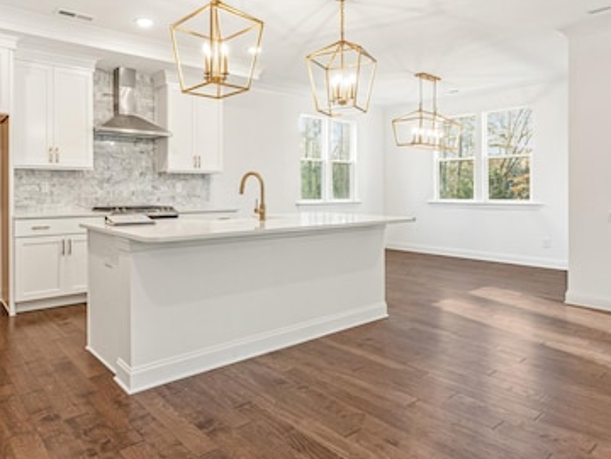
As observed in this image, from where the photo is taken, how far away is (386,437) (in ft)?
7.76

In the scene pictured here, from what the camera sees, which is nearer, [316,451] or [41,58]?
[316,451]

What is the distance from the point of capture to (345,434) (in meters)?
2.36

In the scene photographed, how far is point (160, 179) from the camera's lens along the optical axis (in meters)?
5.43

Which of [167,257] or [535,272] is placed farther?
[535,272]

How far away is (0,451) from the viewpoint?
1.91 metres

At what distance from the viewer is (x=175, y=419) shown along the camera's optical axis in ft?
7.63

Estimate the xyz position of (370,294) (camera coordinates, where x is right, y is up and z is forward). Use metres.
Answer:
(0.51, -0.55, 4.24)

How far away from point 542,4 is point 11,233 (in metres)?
5.10

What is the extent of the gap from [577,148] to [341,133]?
156 inches

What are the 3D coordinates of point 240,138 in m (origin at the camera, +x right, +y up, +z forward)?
(-0.98, 1.32, 6.46)

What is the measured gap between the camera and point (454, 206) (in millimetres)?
8251

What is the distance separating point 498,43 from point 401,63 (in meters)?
1.10

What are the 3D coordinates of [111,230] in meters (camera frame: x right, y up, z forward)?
(-1.16, -0.01, 2.57)

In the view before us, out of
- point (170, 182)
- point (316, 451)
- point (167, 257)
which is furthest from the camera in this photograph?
point (170, 182)

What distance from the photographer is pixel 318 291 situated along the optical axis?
372 cm

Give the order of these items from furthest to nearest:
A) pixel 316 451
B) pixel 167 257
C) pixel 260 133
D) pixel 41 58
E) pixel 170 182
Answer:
1. pixel 260 133
2. pixel 170 182
3. pixel 41 58
4. pixel 167 257
5. pixel 316 451

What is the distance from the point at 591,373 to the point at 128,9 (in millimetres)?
4310

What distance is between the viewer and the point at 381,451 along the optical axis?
224cm

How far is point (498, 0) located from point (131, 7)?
312cm

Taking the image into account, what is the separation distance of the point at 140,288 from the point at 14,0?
2.77 m

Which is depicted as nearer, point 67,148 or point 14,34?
point 14,34

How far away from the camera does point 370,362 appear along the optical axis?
3.28m
